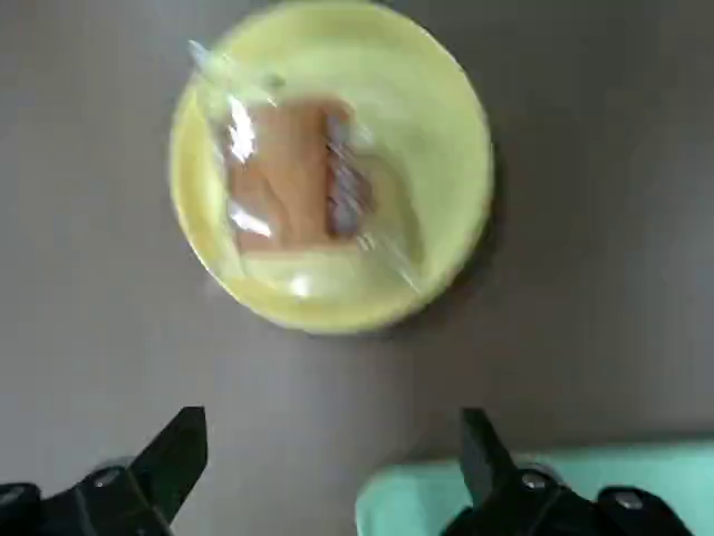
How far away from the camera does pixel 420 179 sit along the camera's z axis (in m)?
0.26

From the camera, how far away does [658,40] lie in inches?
9.35

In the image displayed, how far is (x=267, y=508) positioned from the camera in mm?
300

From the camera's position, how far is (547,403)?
0.878 feet

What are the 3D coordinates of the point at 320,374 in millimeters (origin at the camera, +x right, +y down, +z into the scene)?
(-25, 66, 285)

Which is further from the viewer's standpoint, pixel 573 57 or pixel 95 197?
pixel 95 197

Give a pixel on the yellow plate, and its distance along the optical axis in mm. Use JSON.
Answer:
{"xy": [446, 146], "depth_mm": 253}

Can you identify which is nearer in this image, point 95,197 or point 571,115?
point 571,115

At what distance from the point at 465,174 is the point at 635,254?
11.0cm

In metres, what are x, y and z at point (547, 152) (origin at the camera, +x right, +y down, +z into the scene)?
(0.110, -0.071, 0.252)

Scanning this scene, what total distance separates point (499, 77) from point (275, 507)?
314 millimetres

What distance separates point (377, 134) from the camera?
0.26m

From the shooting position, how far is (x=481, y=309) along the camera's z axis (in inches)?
10.50

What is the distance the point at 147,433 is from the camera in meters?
0.31

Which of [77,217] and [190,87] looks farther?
[77,217]

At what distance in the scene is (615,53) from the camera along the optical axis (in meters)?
0.24

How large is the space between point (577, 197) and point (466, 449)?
0.18 m

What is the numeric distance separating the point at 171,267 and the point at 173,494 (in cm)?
19.9
